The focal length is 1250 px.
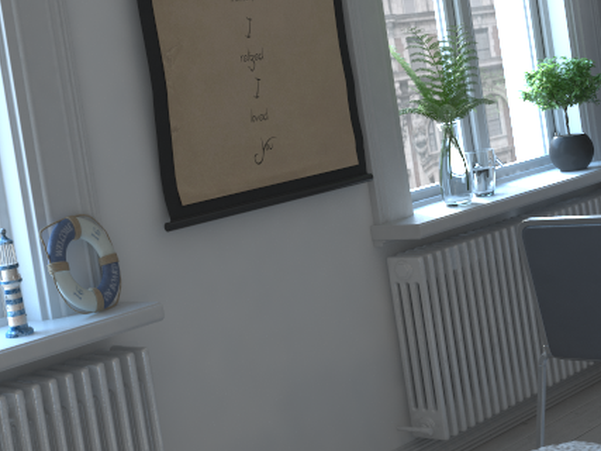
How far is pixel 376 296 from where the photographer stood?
12.1 feet

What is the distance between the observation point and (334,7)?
355 cm

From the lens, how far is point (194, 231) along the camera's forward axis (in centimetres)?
320

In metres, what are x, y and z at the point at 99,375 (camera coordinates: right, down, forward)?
(-0.45, 0.33, 2.79)

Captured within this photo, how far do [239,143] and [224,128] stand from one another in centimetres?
6

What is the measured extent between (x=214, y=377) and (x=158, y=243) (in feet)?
1.28

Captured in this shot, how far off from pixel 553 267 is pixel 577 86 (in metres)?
1.45

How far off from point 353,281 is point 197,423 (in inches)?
27.4

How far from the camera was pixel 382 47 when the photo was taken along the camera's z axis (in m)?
3.72

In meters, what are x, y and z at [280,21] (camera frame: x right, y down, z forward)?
(-0.05, -0.56, 3.39)

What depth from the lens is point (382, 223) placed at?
12.1 feet

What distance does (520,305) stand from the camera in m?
3.99

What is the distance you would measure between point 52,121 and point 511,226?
1.67 metres

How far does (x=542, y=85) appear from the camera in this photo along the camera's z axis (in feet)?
14.2

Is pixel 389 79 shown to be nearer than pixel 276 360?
No

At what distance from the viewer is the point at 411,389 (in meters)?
3.75

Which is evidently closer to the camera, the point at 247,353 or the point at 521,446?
the point at 247,353

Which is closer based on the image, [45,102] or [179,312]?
[45,102]

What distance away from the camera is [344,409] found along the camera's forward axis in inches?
141

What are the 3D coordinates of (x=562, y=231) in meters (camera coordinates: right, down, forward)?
(0.61, 0.01, 2.93)

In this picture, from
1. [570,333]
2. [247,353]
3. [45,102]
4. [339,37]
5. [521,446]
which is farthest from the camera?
[521,446]

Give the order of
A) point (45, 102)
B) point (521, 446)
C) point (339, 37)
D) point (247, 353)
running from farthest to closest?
point (521, 446) → point (339, 37) → point (247, 353) → point (45, 102)

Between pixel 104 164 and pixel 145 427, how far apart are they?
629 mm
